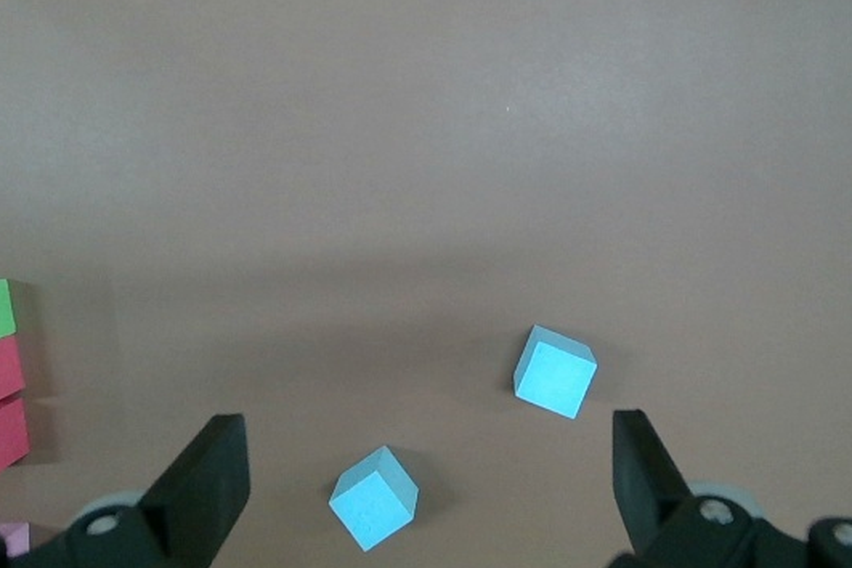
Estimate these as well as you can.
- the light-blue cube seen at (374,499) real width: 7.4 cm
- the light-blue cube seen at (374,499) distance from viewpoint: 59.8 cm
